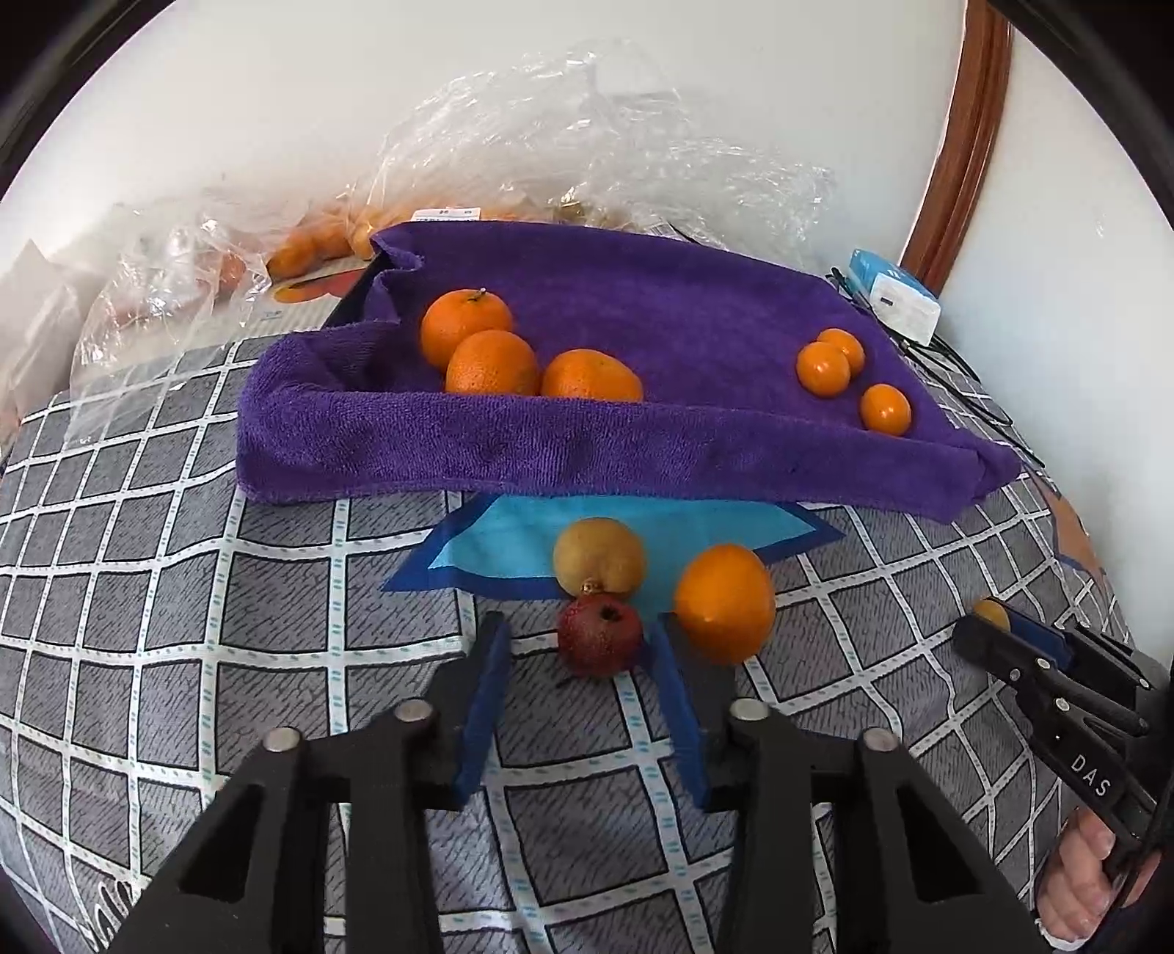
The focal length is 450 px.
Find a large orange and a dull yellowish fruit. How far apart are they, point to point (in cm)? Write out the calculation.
Large orange: at (723, 601), depth ≈ 11.5 cm
Dull yellowish fruit: at (596, 551), depth ≈ 12.5 cm
Gap across the image ≈ 3.6 cm
Depth gap = 12.5 - 11.5 = 1.0 cm
Straight-line distance = sqrt(gap across the image^2 + depth gap^2) = sqrt(3.6^2 + 1.0^2) = 3.7 cm
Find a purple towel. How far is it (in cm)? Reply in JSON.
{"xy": [344, 412], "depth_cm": 12.5}
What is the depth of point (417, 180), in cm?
27.6
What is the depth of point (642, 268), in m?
0.281
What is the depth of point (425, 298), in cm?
22.7
